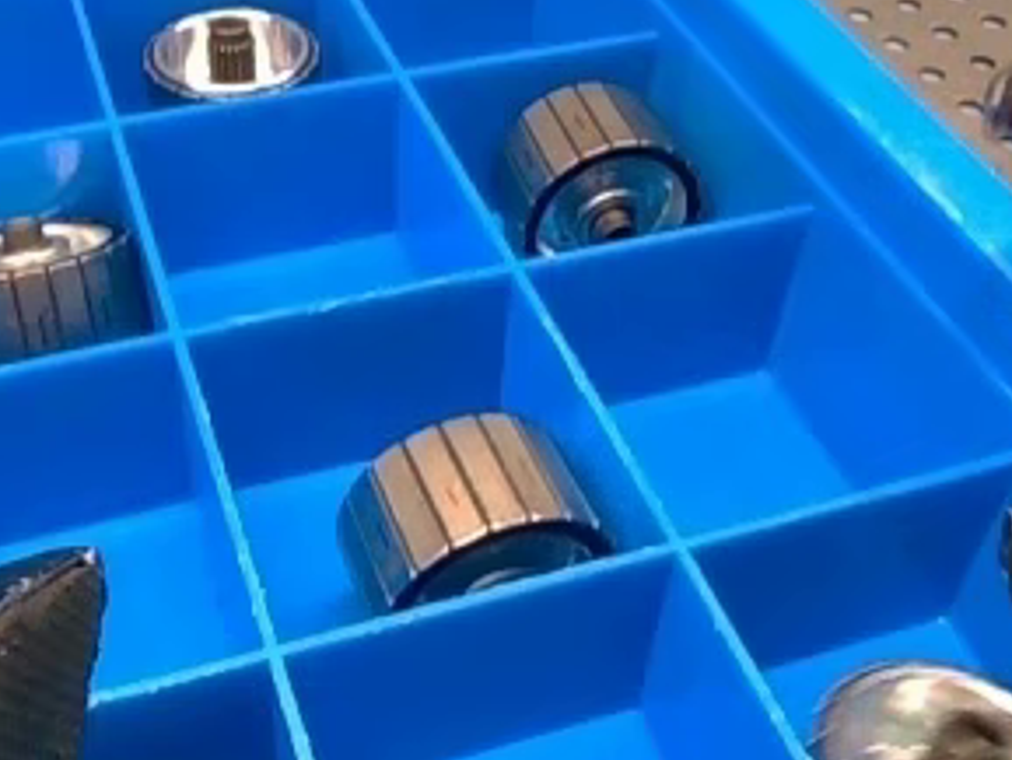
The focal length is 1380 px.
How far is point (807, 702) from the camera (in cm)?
19.2
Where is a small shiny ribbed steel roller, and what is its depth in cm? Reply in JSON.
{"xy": [470, 509], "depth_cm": 18.0}
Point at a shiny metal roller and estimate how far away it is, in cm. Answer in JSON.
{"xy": [26, 288], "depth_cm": 21.5}
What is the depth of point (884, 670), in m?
0.18
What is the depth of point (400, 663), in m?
0.17
